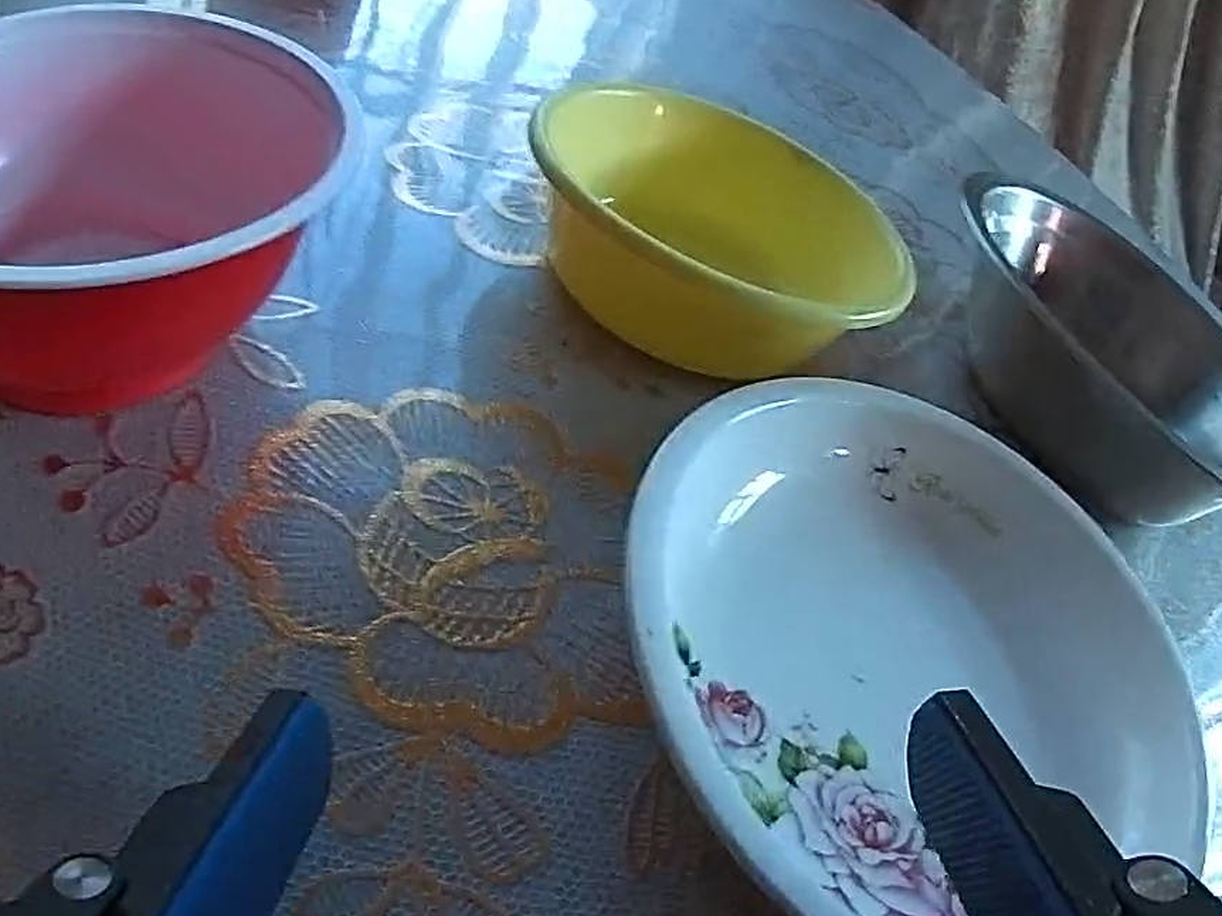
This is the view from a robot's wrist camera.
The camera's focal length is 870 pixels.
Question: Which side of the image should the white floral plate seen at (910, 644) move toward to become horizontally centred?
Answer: Left

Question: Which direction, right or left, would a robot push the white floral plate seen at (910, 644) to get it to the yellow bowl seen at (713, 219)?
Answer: Left

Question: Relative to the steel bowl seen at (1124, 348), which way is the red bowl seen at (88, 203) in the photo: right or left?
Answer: Left

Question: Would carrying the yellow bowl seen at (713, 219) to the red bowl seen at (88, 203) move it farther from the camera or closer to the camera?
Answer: Closer

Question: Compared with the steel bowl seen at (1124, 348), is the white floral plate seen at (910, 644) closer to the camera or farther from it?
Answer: Closer

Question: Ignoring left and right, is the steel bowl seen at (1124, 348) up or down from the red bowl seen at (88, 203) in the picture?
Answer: Down

